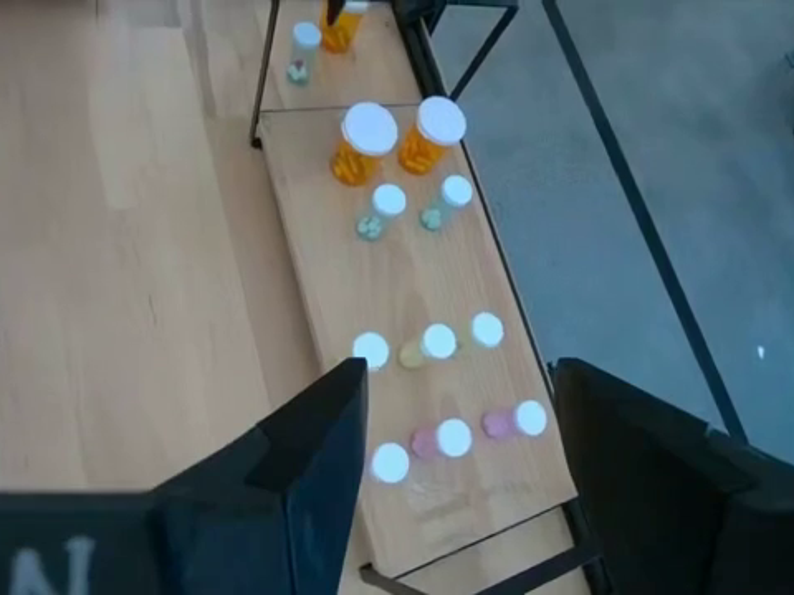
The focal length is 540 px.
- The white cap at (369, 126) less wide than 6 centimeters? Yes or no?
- yes
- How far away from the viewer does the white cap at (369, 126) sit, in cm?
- 43.1 centimeters
